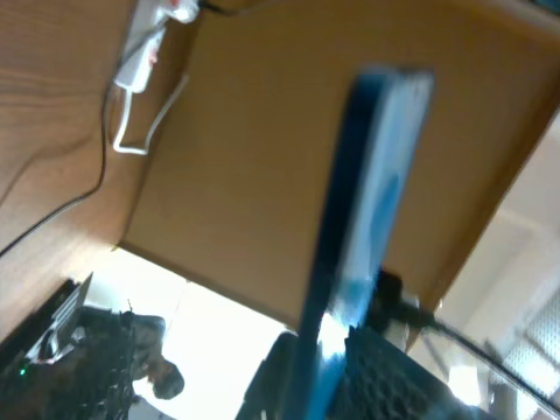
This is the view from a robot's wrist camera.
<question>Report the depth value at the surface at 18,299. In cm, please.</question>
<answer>42.5 cm</answer>
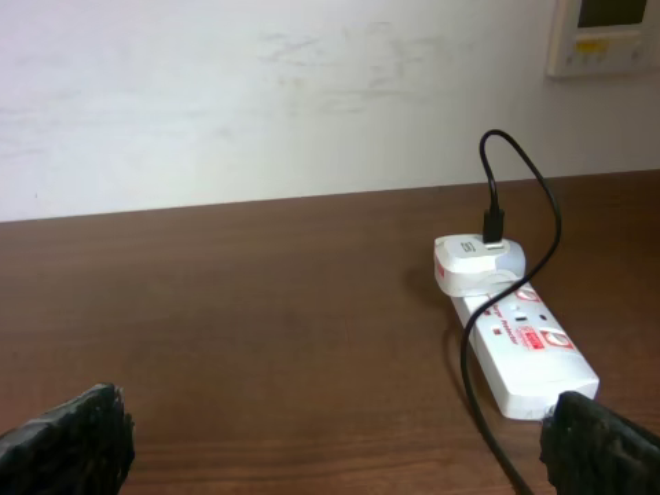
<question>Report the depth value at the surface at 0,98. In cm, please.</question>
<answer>54.5 cm</answer>
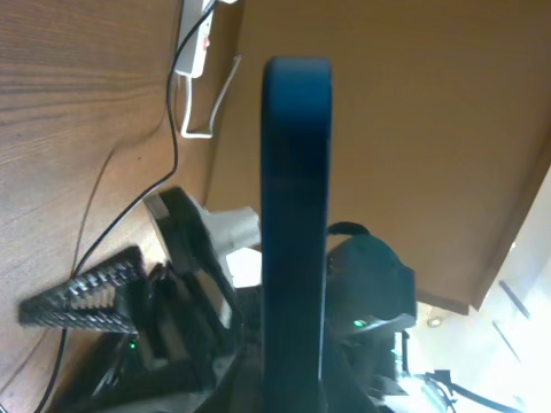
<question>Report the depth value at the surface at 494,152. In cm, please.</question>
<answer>84.0 cm</answer>
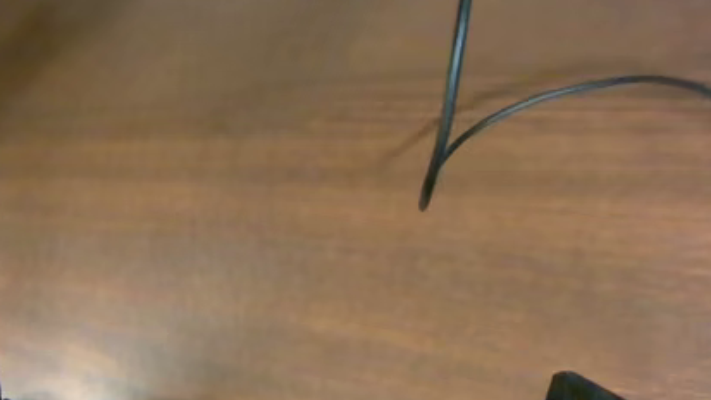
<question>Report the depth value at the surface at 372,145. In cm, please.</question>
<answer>46.2 cm</answer>
